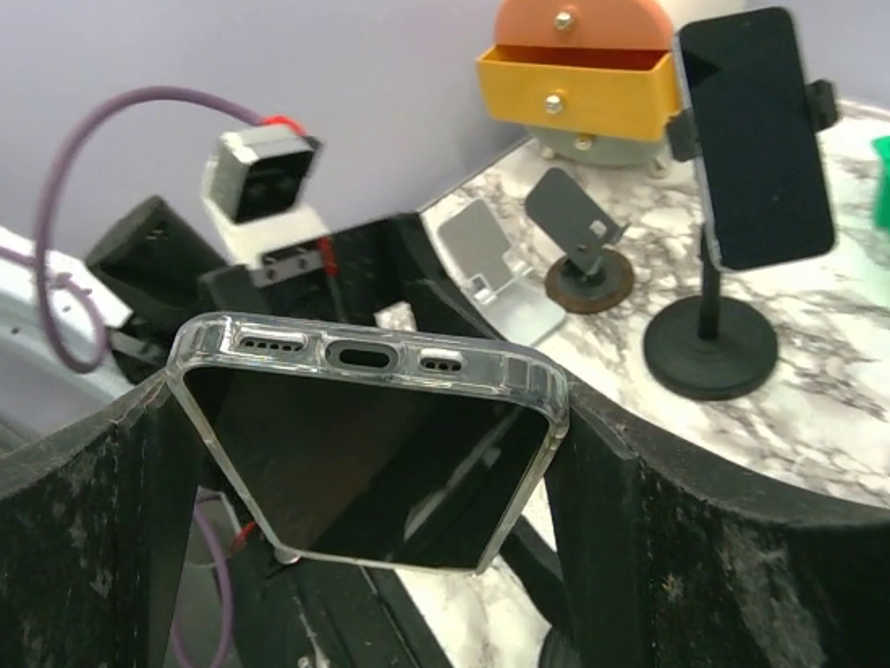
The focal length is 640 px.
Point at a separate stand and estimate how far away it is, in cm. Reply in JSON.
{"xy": [589, 282], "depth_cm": 66.8}
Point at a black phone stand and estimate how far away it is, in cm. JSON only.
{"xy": [707, 346], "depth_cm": 55.6}
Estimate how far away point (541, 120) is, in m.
0.73
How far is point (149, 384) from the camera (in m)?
0.13
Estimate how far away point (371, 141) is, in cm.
84.8
